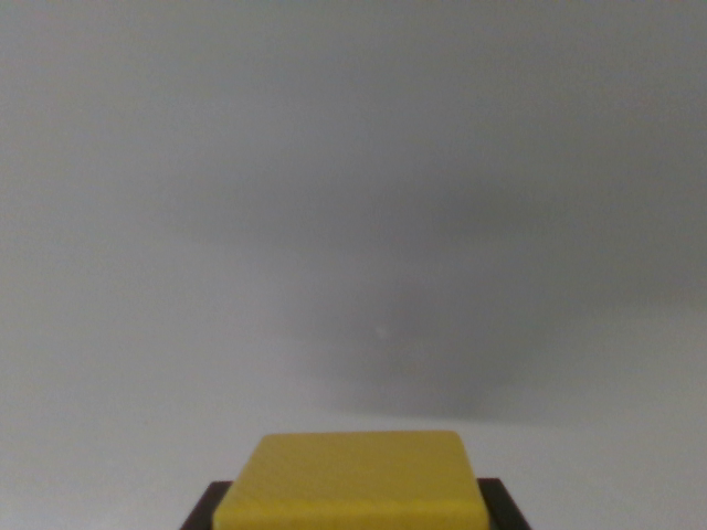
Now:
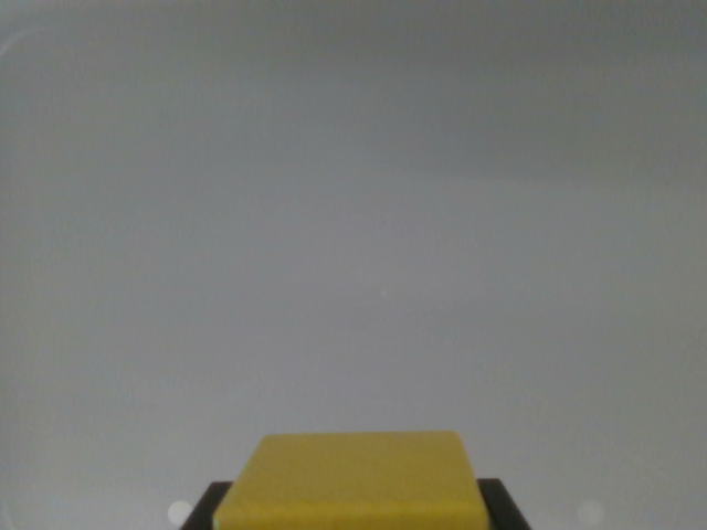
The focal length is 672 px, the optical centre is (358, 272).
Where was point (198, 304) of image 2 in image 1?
[29, 341]
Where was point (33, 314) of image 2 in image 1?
out of view
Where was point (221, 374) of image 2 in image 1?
[72, 475]
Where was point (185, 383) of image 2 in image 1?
[6, 490]
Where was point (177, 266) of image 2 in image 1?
out of view
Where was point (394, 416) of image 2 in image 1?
out of view
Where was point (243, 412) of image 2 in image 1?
out of view
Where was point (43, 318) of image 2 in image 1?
out of view
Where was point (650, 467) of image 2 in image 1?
out of view
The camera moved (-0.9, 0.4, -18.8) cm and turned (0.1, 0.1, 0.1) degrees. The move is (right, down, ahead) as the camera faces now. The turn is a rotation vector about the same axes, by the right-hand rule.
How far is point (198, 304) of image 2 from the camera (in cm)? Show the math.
Same point in image 1: (29, 341)
Lens distortion: small
Without the rotation = (29, 341) rotated by (-0.1, -0.1, -0.1) degrees = (28, 343)
Shift in x = 28 − 198 = -170 px
Pixels from centre = 28 − 358 = -330 px
Depth = (focal length × move right − pixels from centre × move ahead) ÷ shift = (672 × (-0.9) − (-330) × (-18.8)) ÷ (-170) = (-604.8 − 6204) ÷ (-170) = -6808.8 ÷ (-170) = 40.1 cm
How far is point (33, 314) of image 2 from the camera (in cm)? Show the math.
Same point in image 1: out of view, so can't triangulate
Estimated depth ≈ 40.6 cm
